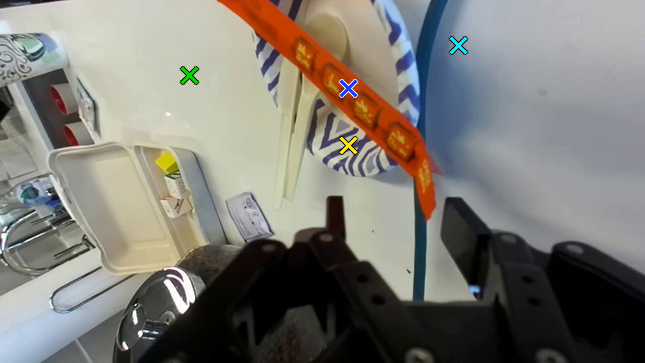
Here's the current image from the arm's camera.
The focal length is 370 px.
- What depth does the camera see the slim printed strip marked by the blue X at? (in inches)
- 8 in.
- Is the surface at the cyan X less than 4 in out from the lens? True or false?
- False.
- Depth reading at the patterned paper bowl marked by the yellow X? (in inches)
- 11 in.
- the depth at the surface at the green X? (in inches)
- 16 in.
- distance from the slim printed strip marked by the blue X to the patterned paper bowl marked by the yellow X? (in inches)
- 3 in.
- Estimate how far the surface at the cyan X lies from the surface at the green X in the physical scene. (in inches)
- 12 in.
